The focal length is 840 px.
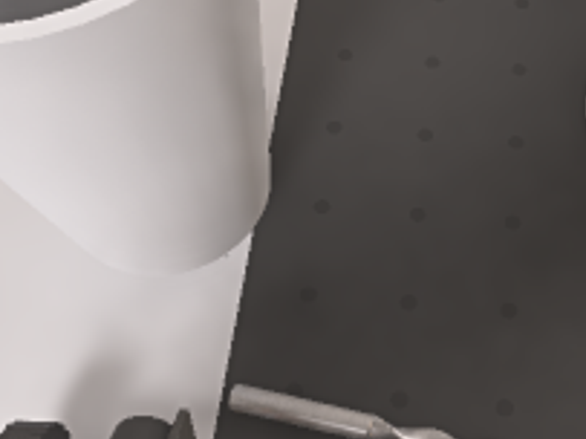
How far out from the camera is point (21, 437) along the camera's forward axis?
0.539 feet

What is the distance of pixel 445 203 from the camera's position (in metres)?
0.197

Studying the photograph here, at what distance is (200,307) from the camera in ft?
0.630

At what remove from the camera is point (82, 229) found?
174 mm

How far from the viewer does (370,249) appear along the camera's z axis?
0.193 m

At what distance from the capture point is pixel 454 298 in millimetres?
185
